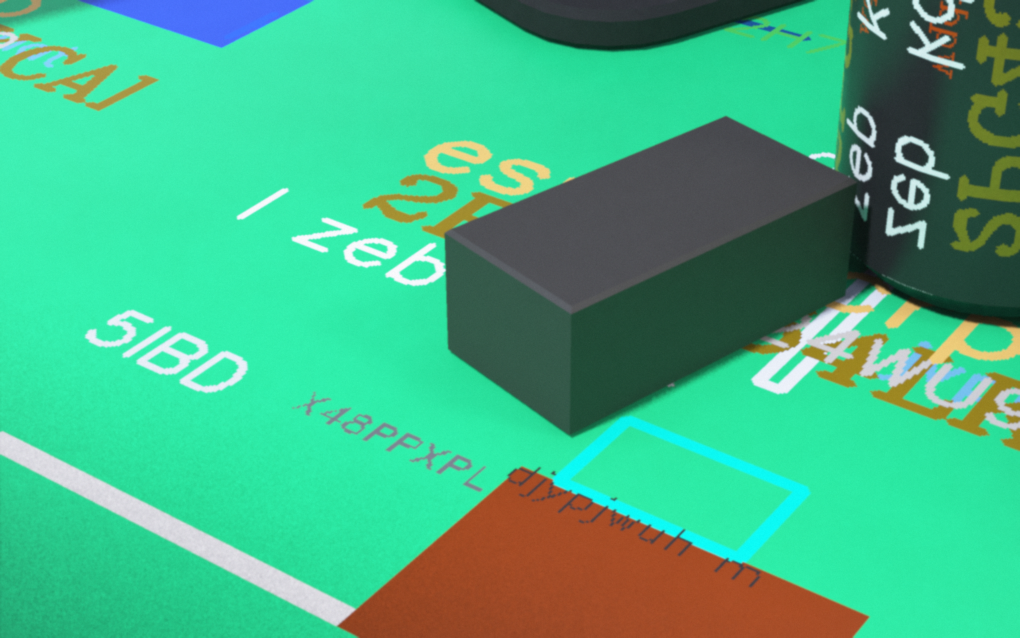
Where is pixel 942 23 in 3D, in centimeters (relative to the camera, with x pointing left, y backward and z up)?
(-7.2, -31.7, 4.9)

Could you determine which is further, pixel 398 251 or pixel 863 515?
pixel 398 251

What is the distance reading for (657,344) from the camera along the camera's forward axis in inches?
12.66

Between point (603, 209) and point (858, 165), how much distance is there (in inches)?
1.98

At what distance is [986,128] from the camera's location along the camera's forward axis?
0.322 meters

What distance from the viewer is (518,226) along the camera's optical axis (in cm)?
32.5

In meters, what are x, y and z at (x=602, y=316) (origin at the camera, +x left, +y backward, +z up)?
(-0.015, -0.309, 0.000)

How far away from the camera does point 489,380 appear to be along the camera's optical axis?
332mm

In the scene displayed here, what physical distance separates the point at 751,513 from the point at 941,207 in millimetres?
71

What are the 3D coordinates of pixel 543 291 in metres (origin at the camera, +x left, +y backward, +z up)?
(-0.005, -0.308, 0.004)

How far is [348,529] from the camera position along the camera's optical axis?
0.298 meters

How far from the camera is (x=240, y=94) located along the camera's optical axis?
1.395 ft

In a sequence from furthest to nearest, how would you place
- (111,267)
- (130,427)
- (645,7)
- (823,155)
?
(645,7) → (823,155) → (111,267) → (130,427)

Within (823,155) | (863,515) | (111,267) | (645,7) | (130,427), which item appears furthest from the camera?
(645,7)

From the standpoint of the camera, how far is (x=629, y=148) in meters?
0.403

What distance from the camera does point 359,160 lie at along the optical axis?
0.399 meters

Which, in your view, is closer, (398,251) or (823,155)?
(398,251)

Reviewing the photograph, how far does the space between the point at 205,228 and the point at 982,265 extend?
0.490 feet

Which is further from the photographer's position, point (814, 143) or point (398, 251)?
point (814, 143)

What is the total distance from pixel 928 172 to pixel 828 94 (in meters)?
0.095

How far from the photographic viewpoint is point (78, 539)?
296 mm

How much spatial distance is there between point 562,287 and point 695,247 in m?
0.026

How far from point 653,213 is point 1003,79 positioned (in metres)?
0.062
